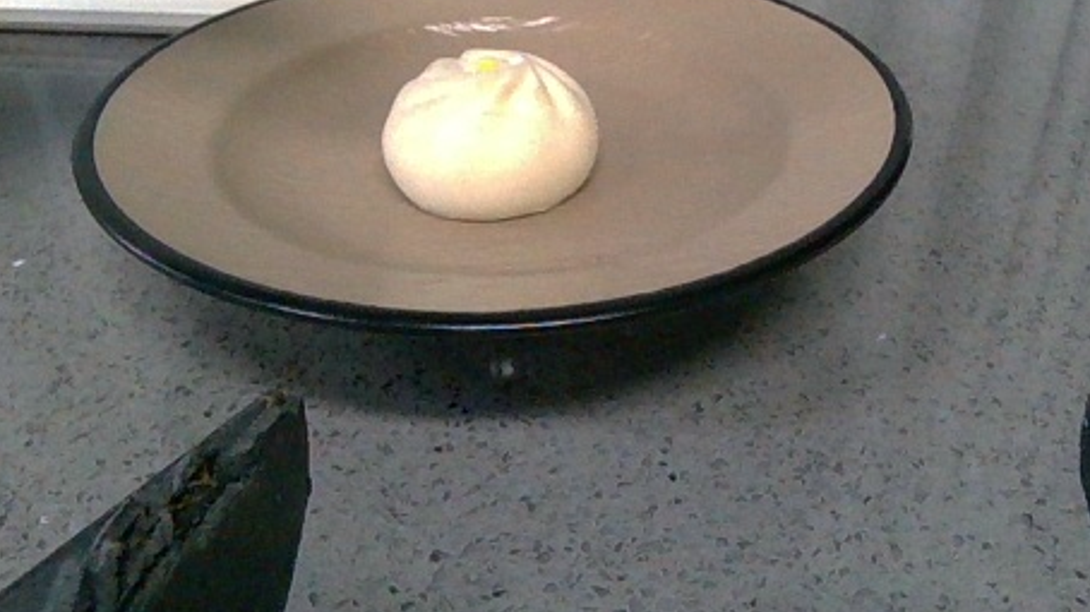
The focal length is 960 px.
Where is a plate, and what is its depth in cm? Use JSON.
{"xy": [752, 123], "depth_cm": 29.3}
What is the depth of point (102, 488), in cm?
20.5
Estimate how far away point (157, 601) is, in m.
0.07
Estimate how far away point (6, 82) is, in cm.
39.0
